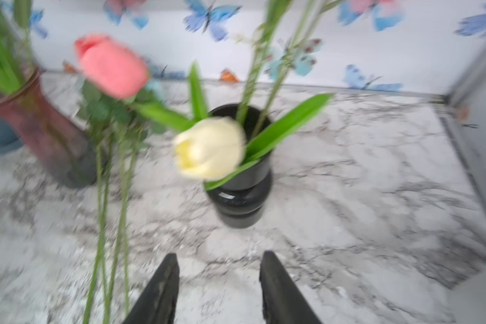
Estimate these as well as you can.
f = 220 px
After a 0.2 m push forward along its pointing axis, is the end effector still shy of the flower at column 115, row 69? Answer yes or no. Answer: No
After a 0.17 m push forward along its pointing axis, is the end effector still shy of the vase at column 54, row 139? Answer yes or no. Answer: Yes
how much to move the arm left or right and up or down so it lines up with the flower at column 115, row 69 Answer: Left by 0.065 m; up by 0.064 m
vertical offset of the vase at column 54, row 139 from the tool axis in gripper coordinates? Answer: Down by 0.067 m
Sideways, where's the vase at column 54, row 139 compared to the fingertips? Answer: Left by 0.261 m
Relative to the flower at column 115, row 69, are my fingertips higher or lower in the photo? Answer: Lower
